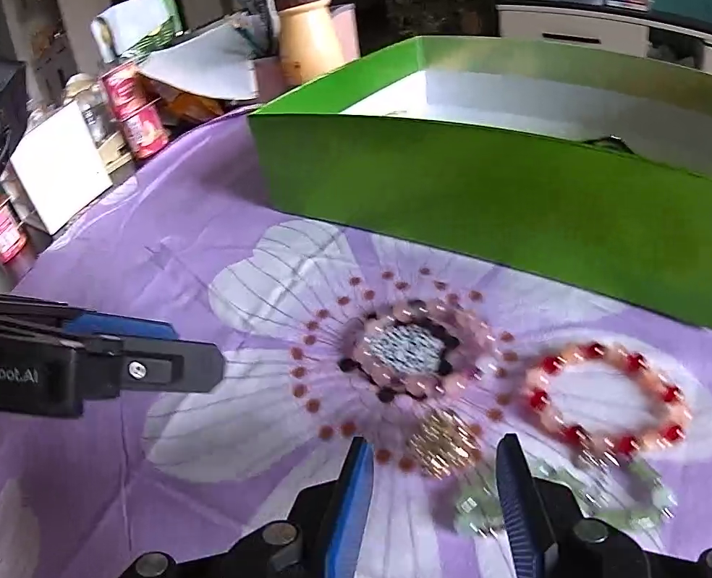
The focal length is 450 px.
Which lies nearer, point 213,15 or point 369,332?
point 369,332

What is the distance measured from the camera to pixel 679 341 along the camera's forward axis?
154mm

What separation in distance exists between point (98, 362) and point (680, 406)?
0.201 meters

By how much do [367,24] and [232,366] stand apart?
3.763 metres

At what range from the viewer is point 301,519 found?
0.277ft

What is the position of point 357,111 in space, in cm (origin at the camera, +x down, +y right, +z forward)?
(-14.0, -0.3, 33.3)

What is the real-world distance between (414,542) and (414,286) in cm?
12.3

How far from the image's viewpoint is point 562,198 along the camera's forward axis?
0.167 m

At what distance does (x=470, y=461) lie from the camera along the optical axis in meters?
0.142

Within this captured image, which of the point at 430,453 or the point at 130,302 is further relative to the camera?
the point at 130,302

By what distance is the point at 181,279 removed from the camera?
0.877 feet

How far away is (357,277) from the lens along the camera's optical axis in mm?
229

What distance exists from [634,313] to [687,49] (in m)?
1.866

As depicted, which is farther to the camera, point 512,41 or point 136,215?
point 136,215

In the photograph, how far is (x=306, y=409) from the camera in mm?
176

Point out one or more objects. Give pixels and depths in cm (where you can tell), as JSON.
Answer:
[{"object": "red bracelet", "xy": [607, 399]}, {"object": "box", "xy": [503, 213], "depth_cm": 19.1}, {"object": "pale green bracelet", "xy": [632, 509]}, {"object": "pink bracelet", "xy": [408, 349]}, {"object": "gold trinket", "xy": [444, 443], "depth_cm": 14.8}]

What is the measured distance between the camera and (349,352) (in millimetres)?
193

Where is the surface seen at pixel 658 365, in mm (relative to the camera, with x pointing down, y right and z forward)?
(29, 122, 149)
